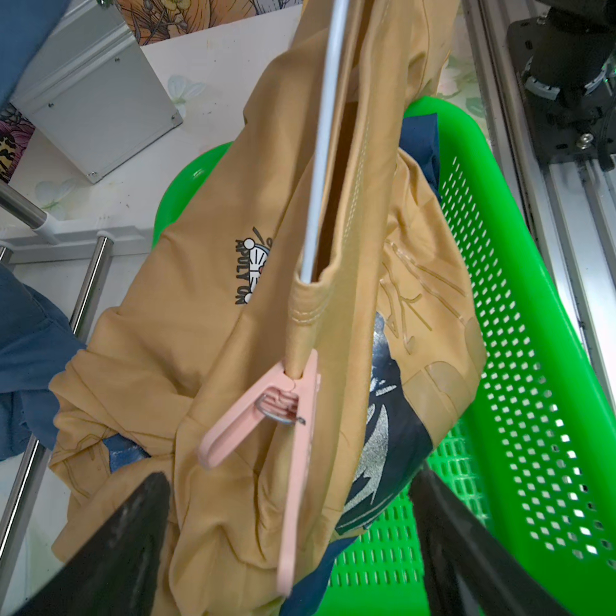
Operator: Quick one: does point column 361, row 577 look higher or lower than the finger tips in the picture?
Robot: Point column 361, row 577 is lower in the picture.
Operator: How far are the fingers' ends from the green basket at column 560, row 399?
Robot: It's 6.5 in.
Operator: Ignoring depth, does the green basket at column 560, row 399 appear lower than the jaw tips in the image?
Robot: No.
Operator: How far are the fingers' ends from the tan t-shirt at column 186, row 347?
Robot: It's 5.9 in.
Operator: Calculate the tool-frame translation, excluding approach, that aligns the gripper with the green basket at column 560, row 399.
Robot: Go 5.5 in to the right and 1.5 in down.
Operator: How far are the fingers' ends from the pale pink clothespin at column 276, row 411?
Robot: It's 1.4 in.
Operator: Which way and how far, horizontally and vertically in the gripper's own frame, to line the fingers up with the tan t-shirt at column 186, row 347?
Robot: To center the tan t-shirt at column 186, row 347 on the tool axis, the gripper moves 2.8 in to the left and 1.6 in down.
